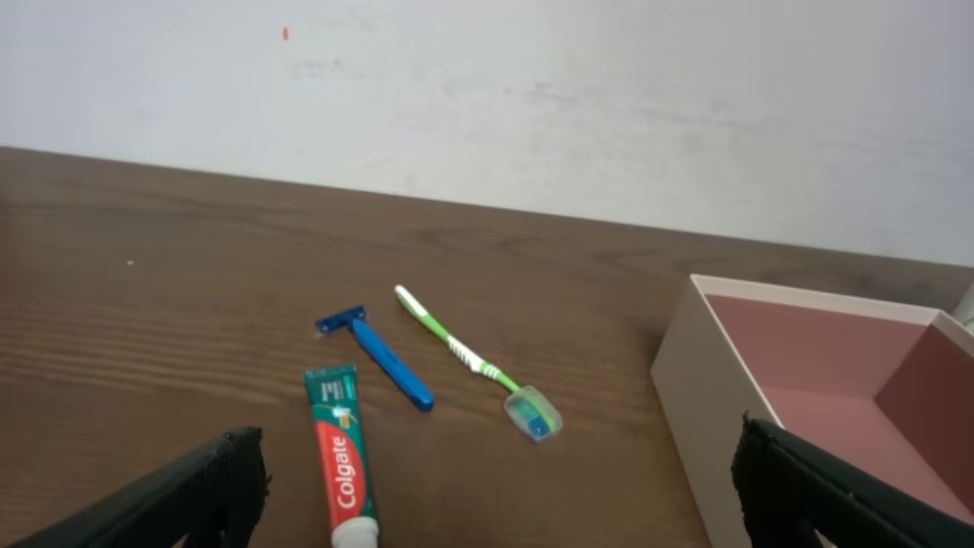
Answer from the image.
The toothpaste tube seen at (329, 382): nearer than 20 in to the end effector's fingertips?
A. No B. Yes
B
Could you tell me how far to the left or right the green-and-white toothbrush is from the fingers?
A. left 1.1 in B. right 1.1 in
B
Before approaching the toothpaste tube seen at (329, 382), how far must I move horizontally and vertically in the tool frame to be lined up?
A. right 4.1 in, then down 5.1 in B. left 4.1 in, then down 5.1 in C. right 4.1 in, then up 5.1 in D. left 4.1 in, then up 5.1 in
B
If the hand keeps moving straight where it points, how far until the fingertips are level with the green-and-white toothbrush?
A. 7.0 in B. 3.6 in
A
